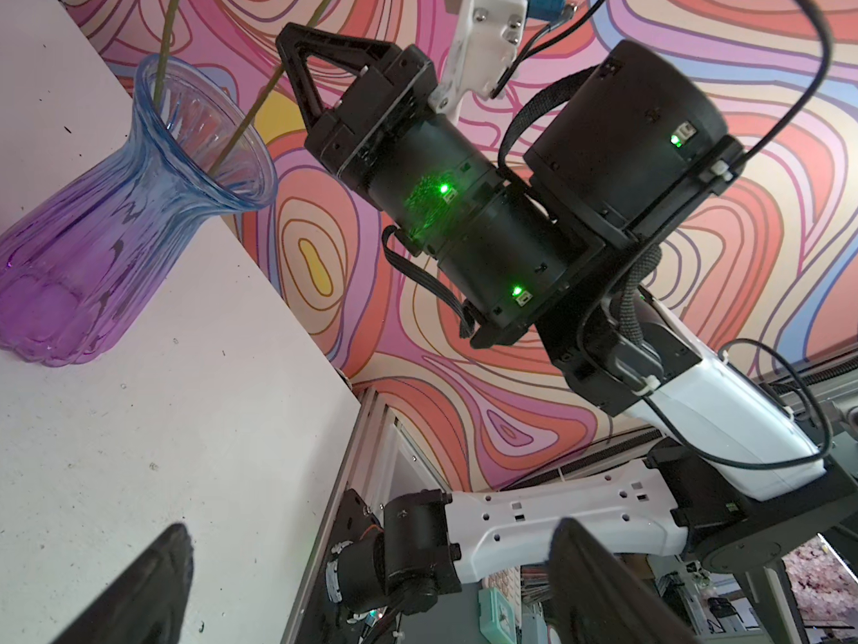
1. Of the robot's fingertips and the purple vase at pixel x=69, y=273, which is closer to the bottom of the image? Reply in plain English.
The robot's fingertips are closer to the bottom edge than the purple vase at pixel x=69, y=273.
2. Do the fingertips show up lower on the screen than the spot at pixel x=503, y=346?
Yes.
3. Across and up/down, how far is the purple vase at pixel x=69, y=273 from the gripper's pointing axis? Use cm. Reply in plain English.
The in-plane displacement from the gripper axis to the purple vase at pixel x=69, y=273 amounts to 19.5 cm left and 2.4 cm down.
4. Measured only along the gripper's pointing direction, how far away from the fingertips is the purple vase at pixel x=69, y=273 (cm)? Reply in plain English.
The gripper's remaining advance to be level with the purple vase at pixel x=69, y=273 is 20.5 cm.
